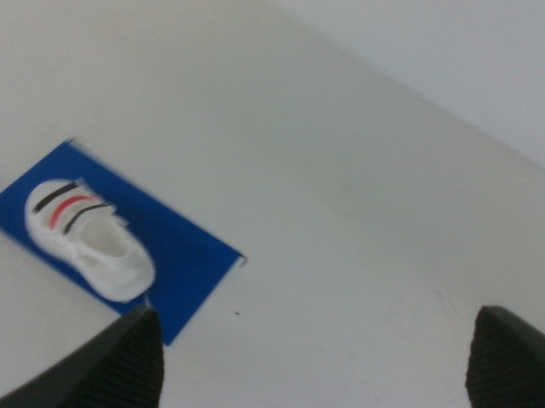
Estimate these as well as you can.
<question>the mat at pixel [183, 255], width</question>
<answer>About 10.2 cm</answer>
